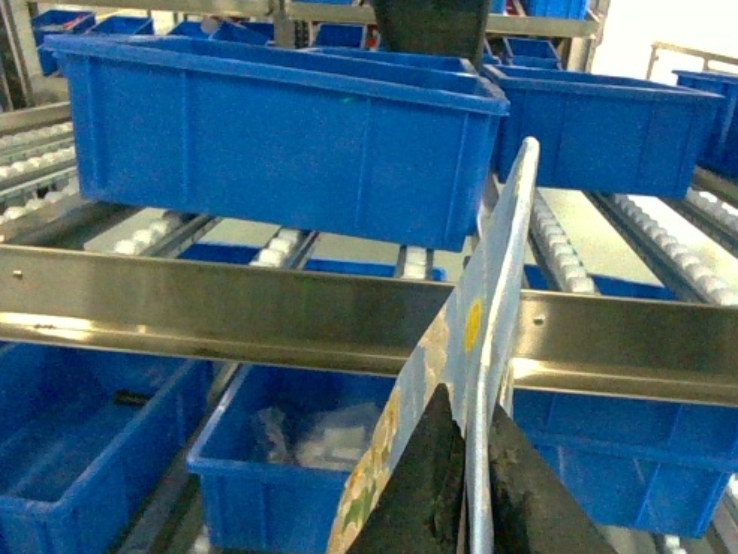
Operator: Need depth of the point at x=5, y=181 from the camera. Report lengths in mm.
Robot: 914mm
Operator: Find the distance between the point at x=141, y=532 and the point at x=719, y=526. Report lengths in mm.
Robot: 927mm
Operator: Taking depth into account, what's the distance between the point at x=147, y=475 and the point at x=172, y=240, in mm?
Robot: 521mm
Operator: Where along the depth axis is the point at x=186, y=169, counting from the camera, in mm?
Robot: 661mm
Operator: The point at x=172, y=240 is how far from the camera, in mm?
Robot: 681mm
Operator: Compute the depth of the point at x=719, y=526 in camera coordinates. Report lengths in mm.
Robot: 945mm
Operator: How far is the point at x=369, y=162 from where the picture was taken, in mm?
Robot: 628mm
